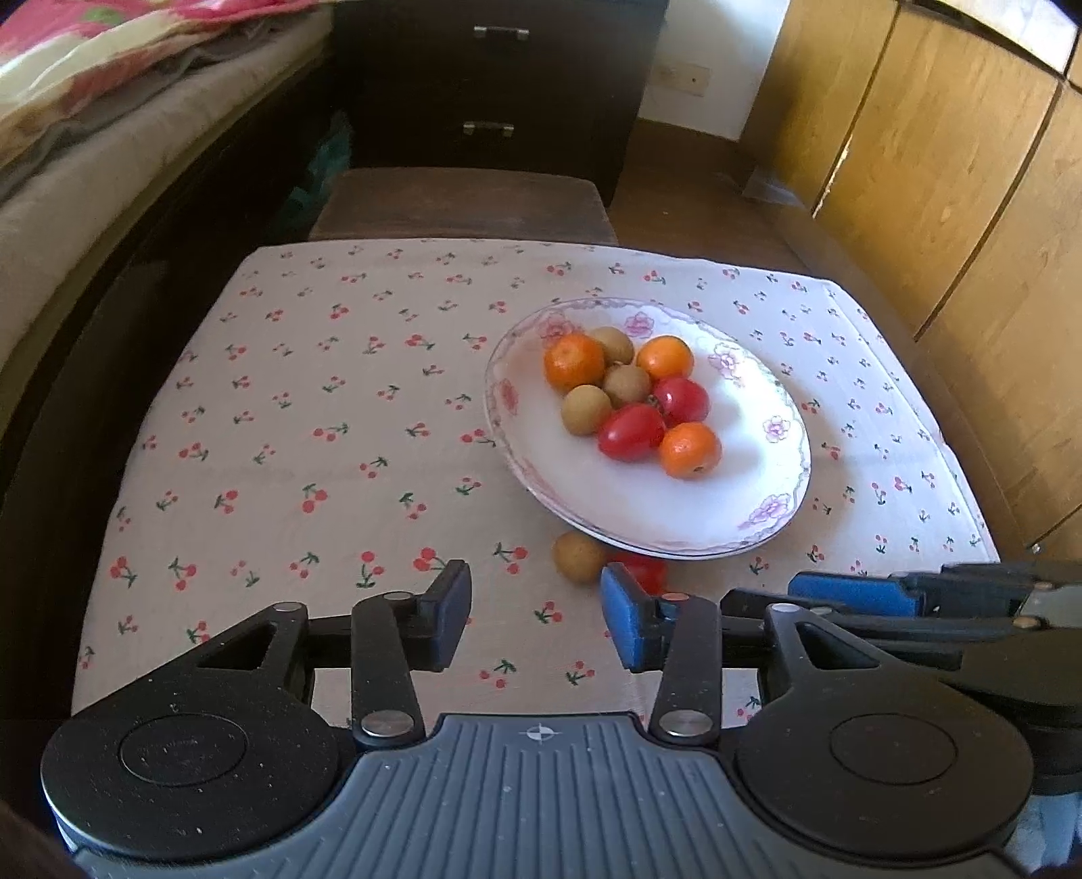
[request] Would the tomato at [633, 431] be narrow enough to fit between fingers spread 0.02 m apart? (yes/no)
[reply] no
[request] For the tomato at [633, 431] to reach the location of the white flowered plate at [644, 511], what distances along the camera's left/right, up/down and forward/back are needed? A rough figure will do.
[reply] right by 0.01 m, down by 0.04 m, back by 0.00 m
